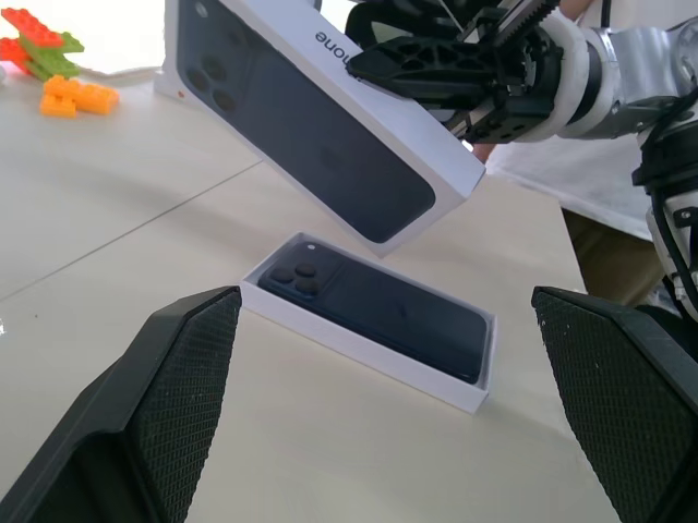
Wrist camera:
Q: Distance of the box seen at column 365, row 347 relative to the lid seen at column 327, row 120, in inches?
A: 5.5 inches
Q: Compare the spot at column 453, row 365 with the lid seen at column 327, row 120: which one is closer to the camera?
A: The lid seen at column 327, row 120, it seems.
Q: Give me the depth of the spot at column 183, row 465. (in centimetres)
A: That's 7.0 centimetres.
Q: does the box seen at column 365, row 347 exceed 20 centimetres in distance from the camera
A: Yes.
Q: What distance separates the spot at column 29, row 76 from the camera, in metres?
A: That's 0.488 metres.
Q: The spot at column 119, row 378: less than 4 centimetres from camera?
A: No.
